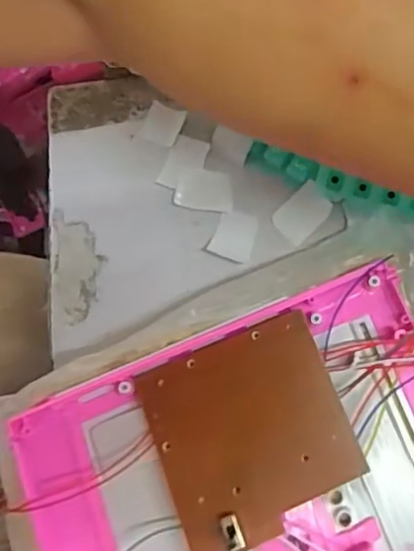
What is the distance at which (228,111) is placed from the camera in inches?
7.10

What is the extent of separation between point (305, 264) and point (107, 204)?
4.33 inches

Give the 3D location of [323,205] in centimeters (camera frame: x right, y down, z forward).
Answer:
(5.7, -3.5, 28.8)

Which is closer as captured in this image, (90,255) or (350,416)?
(350,416)

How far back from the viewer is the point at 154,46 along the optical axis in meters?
0.172

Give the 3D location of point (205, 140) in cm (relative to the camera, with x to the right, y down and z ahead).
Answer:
(0.0, -6.9, 30.4)

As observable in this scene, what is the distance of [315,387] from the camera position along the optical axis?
246mm

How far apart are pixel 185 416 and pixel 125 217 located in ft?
0.355

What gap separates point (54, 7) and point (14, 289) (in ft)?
0.960

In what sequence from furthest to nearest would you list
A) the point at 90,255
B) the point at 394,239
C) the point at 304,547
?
the point at 90,255 → the point at 394,239 → the point at 304,547

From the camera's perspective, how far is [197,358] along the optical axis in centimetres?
25.5

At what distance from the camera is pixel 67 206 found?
0.315 metres

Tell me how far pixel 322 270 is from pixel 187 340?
6.3 cm

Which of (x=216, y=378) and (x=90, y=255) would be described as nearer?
(x=216, y=378)

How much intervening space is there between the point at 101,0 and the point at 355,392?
17.0 cm

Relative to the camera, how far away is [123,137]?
0.316 m

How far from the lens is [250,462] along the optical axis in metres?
0.245

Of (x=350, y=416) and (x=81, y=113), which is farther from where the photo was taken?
(x=81, y=113)

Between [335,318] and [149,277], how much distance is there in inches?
3.84

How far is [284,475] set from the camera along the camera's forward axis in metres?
0.241

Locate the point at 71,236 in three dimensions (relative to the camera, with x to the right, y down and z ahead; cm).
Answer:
(-6.5, -2.1, 31.4)

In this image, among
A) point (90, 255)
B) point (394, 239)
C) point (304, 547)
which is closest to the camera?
point (304, 547)

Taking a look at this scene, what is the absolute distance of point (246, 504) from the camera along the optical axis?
0.241 metres
